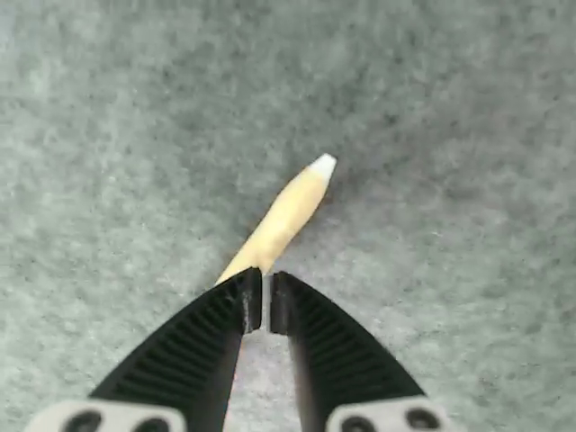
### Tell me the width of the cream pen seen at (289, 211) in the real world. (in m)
I'd say 0.012 metres.

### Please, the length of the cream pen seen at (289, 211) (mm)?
That's around 44 millimetres.

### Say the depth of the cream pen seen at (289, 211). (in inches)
The cream pen seen at (289, 211) sits about 4.9 inches away.

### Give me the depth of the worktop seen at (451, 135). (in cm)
11.7 centimetres from the camera.

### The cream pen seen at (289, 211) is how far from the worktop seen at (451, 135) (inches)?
I get 2.0 inches.

